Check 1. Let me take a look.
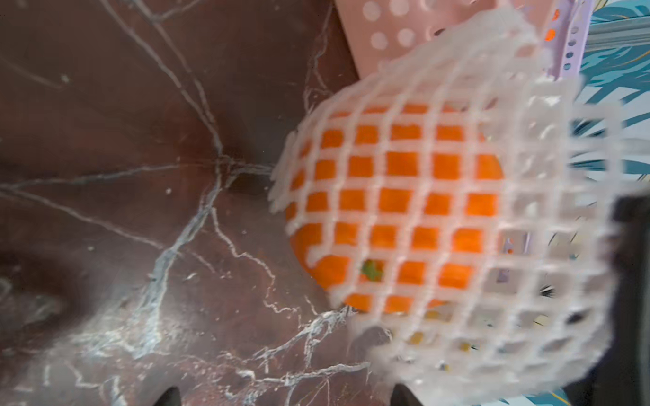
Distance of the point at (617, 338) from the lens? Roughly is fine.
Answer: about 9 cm
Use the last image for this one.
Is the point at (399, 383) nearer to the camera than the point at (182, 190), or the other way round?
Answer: the point at (399, 383)
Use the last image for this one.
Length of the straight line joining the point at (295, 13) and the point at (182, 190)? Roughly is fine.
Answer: about 10 cm
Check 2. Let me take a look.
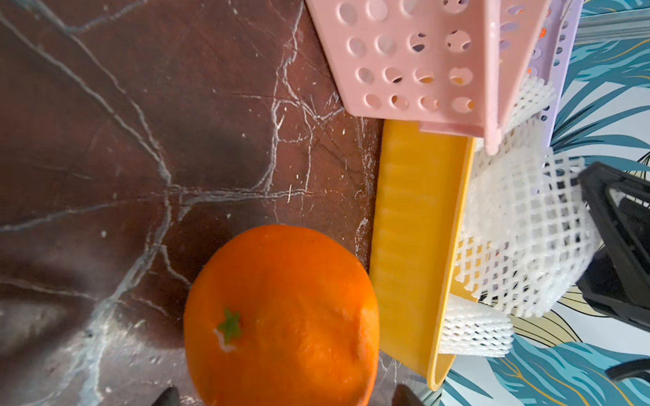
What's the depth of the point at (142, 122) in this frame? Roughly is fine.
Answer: about 10 cm
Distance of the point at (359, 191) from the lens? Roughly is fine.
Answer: about 24 cm
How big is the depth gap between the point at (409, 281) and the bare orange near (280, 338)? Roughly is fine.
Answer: about 15 cm
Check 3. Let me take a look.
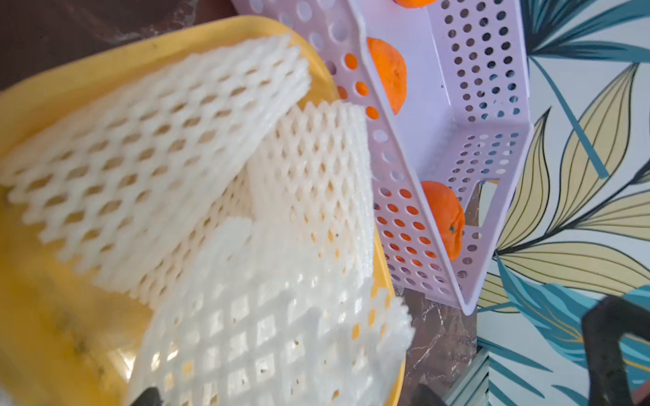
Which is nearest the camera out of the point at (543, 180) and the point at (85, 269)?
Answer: the point at (85, 269)
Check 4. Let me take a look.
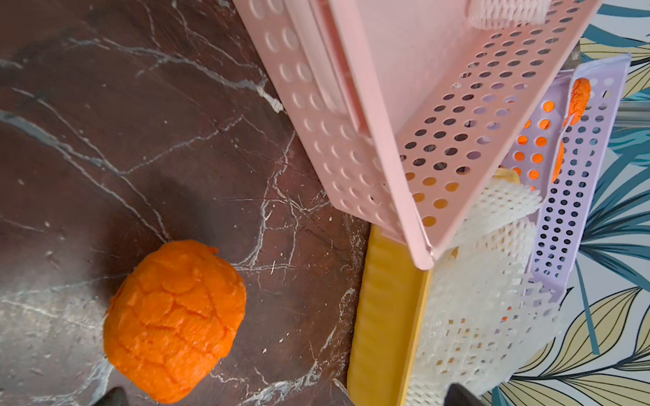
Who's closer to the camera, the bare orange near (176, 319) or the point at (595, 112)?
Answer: the bare orange near (176, 319)
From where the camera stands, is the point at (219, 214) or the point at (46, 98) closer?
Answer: the point at (46, 98)
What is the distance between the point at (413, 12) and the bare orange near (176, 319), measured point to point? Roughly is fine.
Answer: about 26 cm
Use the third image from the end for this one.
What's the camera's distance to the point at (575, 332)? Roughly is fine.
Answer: about 65 cm
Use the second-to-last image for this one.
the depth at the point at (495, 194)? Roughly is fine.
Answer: about 35 cm
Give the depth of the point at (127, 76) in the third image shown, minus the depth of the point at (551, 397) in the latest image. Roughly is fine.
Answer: -55 cm
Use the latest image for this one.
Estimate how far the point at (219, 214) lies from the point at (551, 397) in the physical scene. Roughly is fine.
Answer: about 76 cm
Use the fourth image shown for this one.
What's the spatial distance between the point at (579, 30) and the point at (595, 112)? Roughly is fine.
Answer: about 28 cm
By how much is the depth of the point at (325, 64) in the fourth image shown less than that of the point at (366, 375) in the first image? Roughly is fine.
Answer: 17 cm
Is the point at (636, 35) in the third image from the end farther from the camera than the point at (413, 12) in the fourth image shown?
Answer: yes
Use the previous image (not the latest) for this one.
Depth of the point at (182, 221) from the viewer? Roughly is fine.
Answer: about 11 cm
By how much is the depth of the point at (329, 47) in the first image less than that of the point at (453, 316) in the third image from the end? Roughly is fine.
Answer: 8 cm
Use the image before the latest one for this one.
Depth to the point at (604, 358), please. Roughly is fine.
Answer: about 13 cm
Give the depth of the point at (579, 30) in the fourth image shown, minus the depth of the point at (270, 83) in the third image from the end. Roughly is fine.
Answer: 14 cm
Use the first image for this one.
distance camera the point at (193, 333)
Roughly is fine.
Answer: about 13 cm
